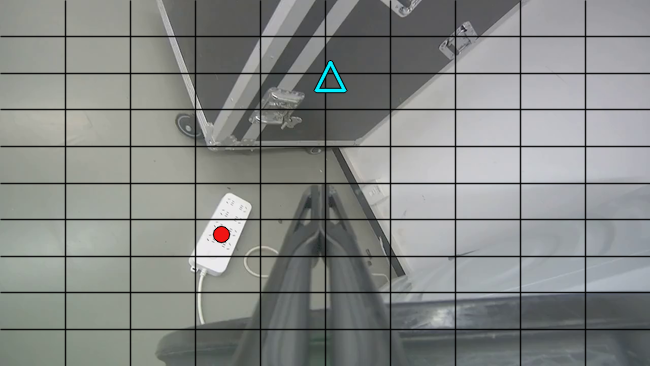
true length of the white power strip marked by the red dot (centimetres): 25.0
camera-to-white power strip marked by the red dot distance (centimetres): 72.7
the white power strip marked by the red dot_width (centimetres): 10.1
